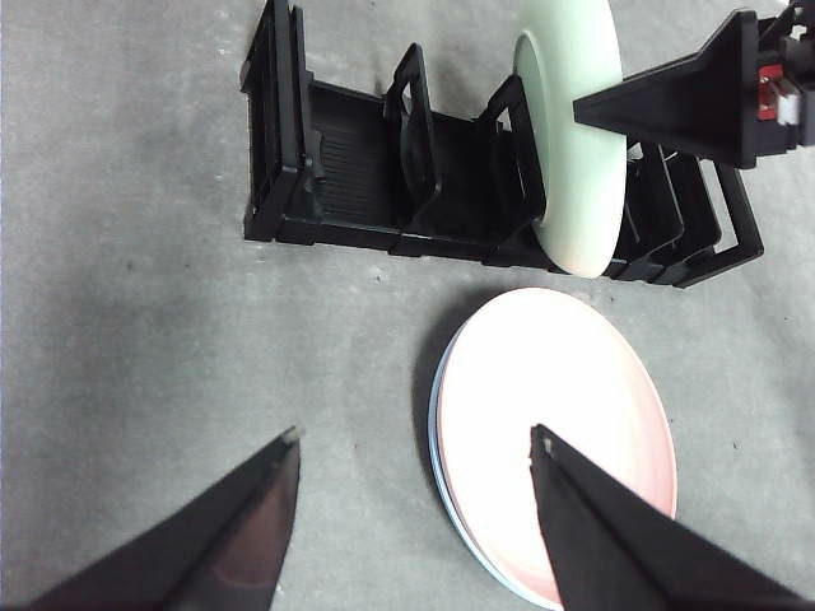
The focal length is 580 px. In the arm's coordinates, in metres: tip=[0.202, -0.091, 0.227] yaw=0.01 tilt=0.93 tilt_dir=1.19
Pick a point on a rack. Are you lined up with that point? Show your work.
Rack: at (344, 178)
Spot straight below the gripper: (228, 539)
Gap right in the picture ≈ 0.040 m
Gap up in the picture ≈ 0.226 m
Picture right, in the arm's axes = (cos(yaw), sin(yaw)) = (cos(0.01), sin(0.01)) = (1.000, 0.010)
Picture up, in the arm's axes = (-sin(yaw), cos(yaw)) = (-0.010, 1.000)
Move = gap right · picture right + gap up · picture up = 0.040 · (1.000, 0.010) + 0.226 · (-0.010, 1.000) = (0.038, 0.226) m
Target = tip + move = (0.202, -0.091) + (0.038, 0.226) = (0.240, 0.135) m
Distance to move = √(0.038² + 0.226²) = 0.229 m
Lined up (within 0.02 m)? 0.229 ≥ 0.02, so no
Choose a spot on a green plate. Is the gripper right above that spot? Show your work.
Green plate: at (569, 139)
Spot straight below the gripper: (228, 539)
Gap right in the picture ≈ 0.122 m
Gap up in the picture ≈ 0.189 m
Picture right, in the arm's axes = (cos(yaw), sin(yaw)) = (cos(0.01), sin(0.01)) = (1.000, 0.010)
Picture up, in the arm's axes = (-sin(yaw), cos(yaw)) = (-0.010, 1.000)
Move = gap right · picture right + gap up · picture up = 0.122 · (1.000, 0.010) + 0.189 · (-0.010, 1.000) = (0.120, 0.190) m
Target = tip + move = (0.202, -0.091) + (0.120, 0.190) = (0.322, 0.099) m
Distance to move = √(0.120² + 0.190²) = 0.225 m
Lined up (within 0.02 m)? 0.225 ≥ 0.02, so no
